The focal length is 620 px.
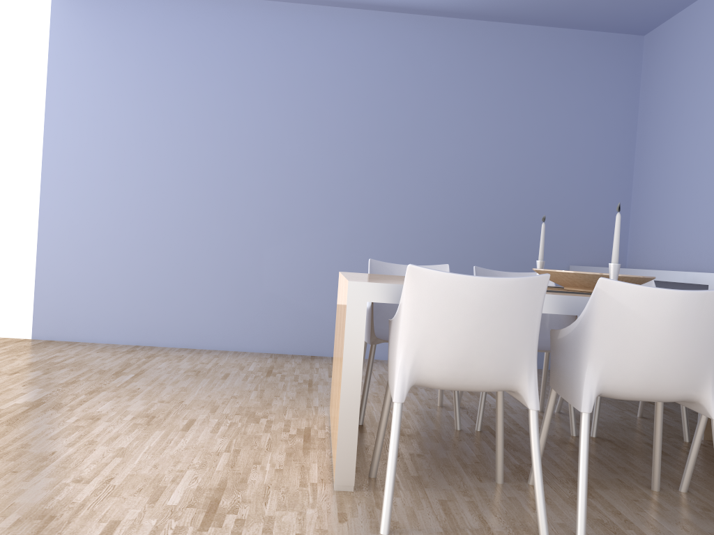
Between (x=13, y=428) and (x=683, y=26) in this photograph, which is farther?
(x=683, y=26)

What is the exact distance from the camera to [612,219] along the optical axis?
16.1 feet

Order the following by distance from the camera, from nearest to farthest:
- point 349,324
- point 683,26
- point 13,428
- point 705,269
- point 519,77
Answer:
point 349,324 < point 13,428 < point 705,269 < point 683,26 < point 519,77

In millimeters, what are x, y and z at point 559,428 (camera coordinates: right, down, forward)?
(1029, 817, 3142)

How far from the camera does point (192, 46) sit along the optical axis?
15.4ft

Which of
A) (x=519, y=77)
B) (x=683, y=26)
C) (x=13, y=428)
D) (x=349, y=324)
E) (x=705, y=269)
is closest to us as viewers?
(x=349, y=324)

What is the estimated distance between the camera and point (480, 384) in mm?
1914

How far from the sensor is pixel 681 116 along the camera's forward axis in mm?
4304

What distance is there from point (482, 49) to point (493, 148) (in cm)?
77

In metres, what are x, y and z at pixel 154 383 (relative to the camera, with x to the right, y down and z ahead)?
(-1.15, 0.66, 3.51)

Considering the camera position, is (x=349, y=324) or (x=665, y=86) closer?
(x=349, y=324)

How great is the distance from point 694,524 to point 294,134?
3.66 m

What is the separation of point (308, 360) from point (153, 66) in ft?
8.23

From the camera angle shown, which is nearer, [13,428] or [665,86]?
[13,428]

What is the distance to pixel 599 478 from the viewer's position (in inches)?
95.1

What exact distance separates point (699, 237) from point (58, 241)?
14.8 feet

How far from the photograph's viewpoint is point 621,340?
1901mm

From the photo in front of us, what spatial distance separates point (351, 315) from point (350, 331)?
0.05m

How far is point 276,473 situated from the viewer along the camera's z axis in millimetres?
2234

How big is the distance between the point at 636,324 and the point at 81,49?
4407mm

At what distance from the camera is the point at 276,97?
187 inches

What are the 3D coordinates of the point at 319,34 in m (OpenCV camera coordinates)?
(-0.29, -1.79, 4.74)

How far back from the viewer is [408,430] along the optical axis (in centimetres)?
291
